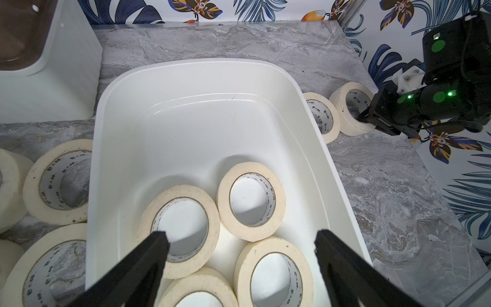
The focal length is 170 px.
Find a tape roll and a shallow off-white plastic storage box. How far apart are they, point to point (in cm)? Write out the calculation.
Tape roll: pixel (352, 98), depth: about 43.8 cm
Shallow off-white plastic storage box: pixel (190, 117), depth: about 34.7 cm
Difference in the image plane: about 39.0 cm
Depth difference = 43.8 - 34.7 = 9.1 cm
Straight-line distance = sqrt(difference in the image plane^2 + depth difference^2) = sqrt(39.0^2 + 9.1^2) = 40.0 cm
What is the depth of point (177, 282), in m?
0.23
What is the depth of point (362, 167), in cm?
38.9
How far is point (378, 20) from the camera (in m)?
0.52
